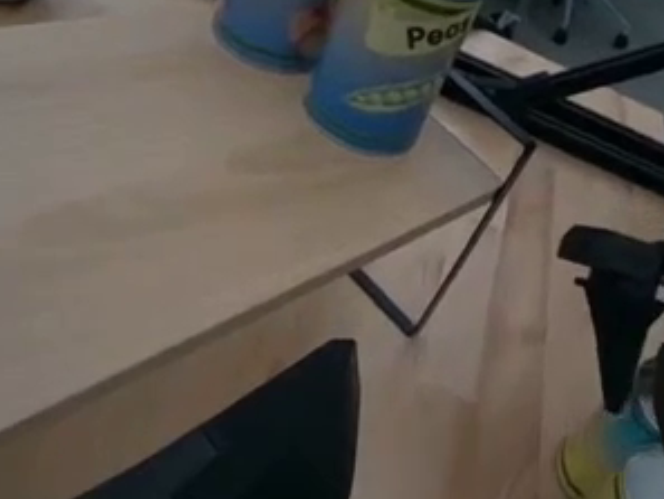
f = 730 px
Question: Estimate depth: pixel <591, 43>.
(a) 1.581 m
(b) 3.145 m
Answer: (b) 3.145 m

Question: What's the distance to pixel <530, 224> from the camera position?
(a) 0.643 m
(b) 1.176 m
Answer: (a) 0.643 m

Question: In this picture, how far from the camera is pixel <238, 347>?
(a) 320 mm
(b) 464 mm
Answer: (b) 464 mm

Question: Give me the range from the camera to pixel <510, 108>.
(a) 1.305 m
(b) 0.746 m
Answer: (b) 0.746 m

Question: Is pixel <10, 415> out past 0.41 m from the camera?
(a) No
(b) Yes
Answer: (a) No

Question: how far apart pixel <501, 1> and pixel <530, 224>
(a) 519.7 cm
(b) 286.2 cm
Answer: (b) 286.2 cm

